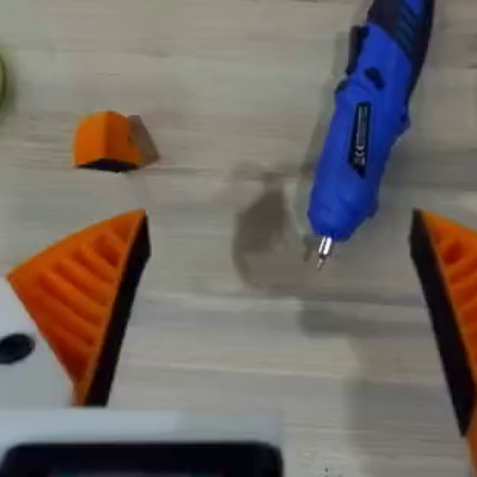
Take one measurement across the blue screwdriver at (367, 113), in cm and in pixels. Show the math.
Real size ≈ 5.3 cm
Opposite edges: (336, 106), (408, 123)
Apparent size = sqrt((408 - 336)^2 + (123 - 106)^2) = 74 px
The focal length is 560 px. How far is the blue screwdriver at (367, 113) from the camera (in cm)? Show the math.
Distance from the camera = focal length * real size / apparent size = 560 * 5.3 / 74 = 40.1 cm
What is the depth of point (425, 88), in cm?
42.5
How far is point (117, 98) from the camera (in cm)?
43.2
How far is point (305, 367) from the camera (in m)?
0.43
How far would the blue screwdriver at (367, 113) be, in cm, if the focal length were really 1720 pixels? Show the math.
Distance from the camera = focal length * real size / apparent size = 1720 * 5.3 / 74 = 123.2 cm
